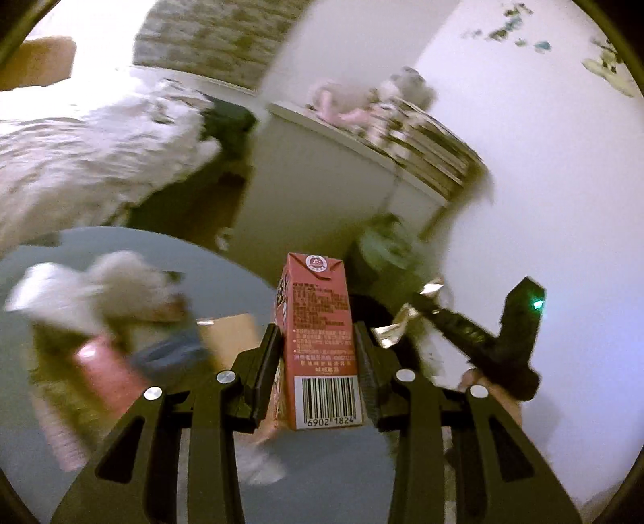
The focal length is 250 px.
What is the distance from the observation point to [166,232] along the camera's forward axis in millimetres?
775

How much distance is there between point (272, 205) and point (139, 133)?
2.411 feet

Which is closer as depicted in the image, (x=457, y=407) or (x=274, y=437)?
(x=457, y=407)

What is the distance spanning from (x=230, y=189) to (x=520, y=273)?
1652mm

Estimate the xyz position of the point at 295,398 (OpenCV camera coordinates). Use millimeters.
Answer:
(-8, 47, 83)

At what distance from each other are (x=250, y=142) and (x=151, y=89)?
85.3 cm

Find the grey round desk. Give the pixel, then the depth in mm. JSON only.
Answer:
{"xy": [242, 274], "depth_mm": 327}

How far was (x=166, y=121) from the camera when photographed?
91.3 cm

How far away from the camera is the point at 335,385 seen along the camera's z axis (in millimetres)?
89

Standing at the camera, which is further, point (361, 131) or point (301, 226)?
point (361, 131)

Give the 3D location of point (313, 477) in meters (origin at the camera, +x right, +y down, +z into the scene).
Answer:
(-0.003, 0.192, 0.170)

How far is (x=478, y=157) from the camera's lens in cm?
55.0

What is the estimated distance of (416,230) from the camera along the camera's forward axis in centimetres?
74.0

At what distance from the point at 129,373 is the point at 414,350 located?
1.671ft

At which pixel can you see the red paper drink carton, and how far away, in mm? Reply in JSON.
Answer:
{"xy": [318, 343], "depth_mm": 97}

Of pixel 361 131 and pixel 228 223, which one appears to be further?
pixel 228 223

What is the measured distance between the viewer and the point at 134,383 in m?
0.11

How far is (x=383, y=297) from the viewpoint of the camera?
0.62m

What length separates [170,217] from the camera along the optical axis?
30.15 inches
